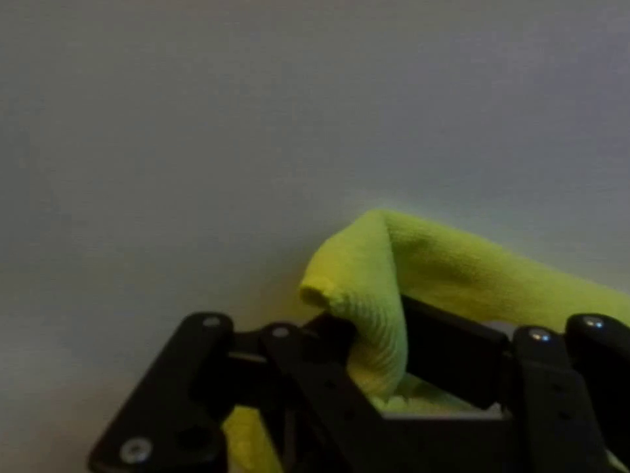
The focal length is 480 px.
What's the camera depth reading for the surface at 47,316 (cm)? Tell me briefly.
Looks like 16.4 cm.
The surface at 304,306 is further than the surface at 280,31 by how much (cm)? Tell me briefly.
Roughly 3.9 cm.
Work out how far the surface at 302,144 is from the camera's viewpoint. [cm] Answer in a sentence.
The depth is 15.4 cm.
What's the distance to the surface at 401,84 from the camera position (cm)? Tell me briefly.
About 15.2 cm.
In the actual world, the surface at 302,144 is how far from the surface at 401,84 (cm)? Tell me briefly.
Approximately 3.6 cm.
What's the z-distance of the surface at 176,49 from the camera (cm)? Tell me briefly.
Roughly 13.6 cm.
